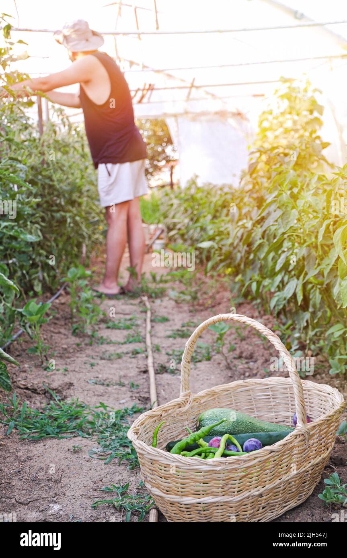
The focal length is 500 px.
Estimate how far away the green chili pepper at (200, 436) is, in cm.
147.9
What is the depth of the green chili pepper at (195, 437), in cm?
146.0
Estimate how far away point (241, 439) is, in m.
1.514
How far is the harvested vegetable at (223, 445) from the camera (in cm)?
139.6
